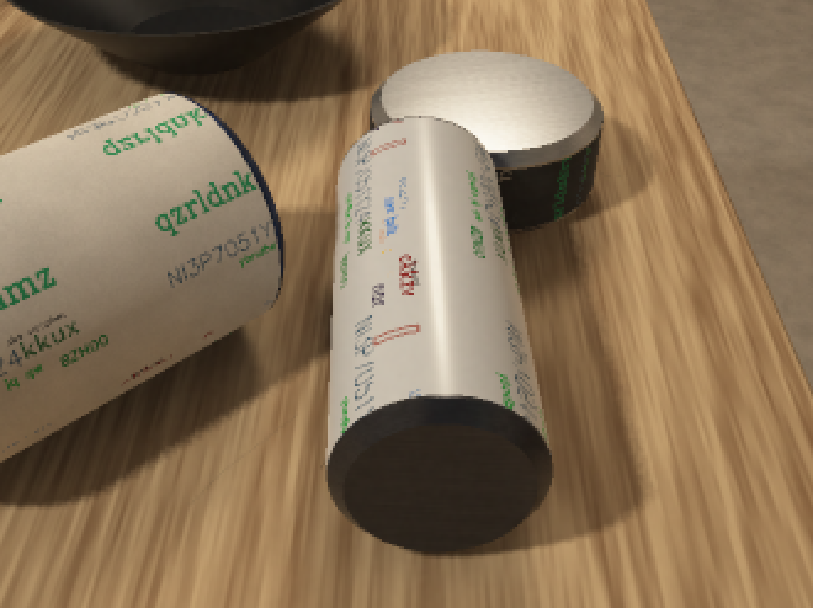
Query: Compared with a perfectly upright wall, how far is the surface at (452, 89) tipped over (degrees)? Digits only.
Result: 90
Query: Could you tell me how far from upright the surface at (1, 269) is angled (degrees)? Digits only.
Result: 50
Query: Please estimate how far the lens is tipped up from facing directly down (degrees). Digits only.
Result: 50
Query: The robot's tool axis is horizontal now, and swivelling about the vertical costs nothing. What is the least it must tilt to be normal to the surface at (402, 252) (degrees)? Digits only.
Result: 74
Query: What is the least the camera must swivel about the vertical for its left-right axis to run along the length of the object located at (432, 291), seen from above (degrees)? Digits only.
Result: 88
